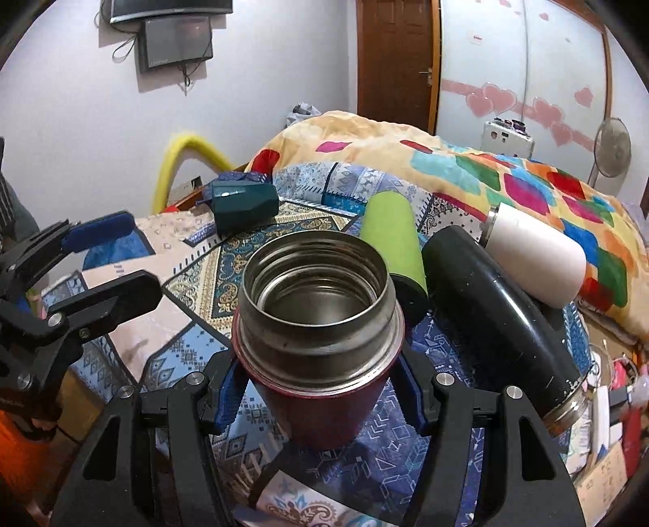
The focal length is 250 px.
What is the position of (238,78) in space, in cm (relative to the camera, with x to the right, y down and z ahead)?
(-47.5, -115.0, 113.8)

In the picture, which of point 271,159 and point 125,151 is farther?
point 125,151

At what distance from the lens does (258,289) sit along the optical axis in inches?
3.66

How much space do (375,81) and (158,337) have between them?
2.884 m

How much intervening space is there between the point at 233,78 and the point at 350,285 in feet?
5.256

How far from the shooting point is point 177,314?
219 mm

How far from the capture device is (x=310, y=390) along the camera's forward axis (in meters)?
0.068

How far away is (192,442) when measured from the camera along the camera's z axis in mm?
46

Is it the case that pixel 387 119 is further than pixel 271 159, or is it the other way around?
pixel 387 119

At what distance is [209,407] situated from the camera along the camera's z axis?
6.3 cm

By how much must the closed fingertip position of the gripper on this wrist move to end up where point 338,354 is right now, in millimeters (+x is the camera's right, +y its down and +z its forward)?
(5, -13, -63)

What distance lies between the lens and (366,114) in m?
2.387

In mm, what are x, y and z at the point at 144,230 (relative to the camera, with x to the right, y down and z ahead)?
(-392, -88, 470)

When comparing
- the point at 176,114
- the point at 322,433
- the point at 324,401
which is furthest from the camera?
the point at 176,114

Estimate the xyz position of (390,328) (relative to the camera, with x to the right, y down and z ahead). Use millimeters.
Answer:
(24, 20, 80)

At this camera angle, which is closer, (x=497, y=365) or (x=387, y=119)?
(x=497, y=365)

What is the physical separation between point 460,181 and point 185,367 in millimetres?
590

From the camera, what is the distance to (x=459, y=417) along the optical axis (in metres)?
0.051

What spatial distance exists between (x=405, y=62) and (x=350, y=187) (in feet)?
7.914

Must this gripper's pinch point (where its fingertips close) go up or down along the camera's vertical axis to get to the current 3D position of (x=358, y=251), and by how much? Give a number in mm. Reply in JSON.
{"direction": "up", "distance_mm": 43}

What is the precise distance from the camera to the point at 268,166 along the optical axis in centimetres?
70.3

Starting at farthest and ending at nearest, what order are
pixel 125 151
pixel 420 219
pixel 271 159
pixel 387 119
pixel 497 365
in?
pixel 387 119, pixel 125 151, pixel 271 159, pixel 420 219, pixel 497 365

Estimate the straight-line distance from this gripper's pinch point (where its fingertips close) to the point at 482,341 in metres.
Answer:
0.128

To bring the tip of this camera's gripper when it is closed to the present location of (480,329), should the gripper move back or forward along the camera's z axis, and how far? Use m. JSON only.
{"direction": "forward", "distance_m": 0.028}

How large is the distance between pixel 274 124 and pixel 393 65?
1522mm

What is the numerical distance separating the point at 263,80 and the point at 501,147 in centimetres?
160.5

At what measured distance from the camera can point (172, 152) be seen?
1.010 metres
